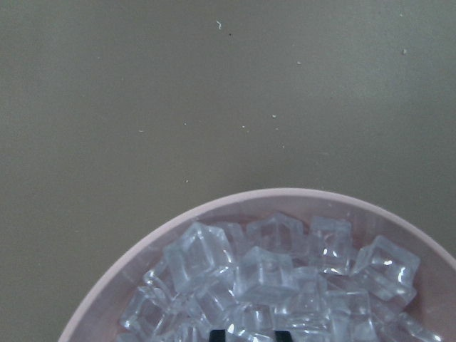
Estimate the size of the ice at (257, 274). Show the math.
Actual size ~ 2.9 cm
Endpoints: (235, 273), (293, 278)
Size in the image = sqrt((293 - 235)**2 + (278 - 273)**2) = 58 px
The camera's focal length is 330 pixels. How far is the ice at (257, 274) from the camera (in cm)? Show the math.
Depth = focal length * actual size / size in the image = 330 * 2.9 / 58 = 16.5 cm
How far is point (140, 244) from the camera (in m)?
0.13
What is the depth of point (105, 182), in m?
0.23
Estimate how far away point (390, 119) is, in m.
0.26
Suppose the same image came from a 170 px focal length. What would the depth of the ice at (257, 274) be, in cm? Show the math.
Depth = focal length * actual size / size in the image = 170 * 2.9 / 58 = 8.5 cm
